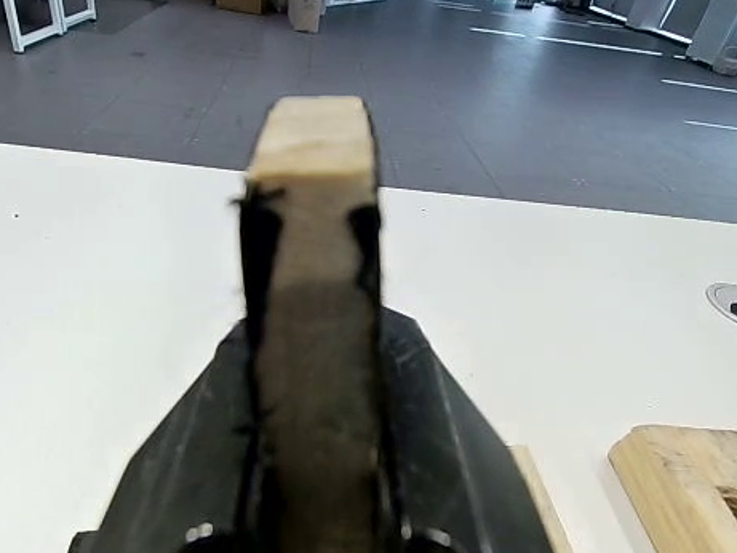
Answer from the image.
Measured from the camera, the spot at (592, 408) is 26.0 cm away.
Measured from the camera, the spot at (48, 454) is 18.8 cm away.
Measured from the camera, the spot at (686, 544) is 18.8 cm away.
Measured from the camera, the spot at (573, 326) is 31.7 cm away.
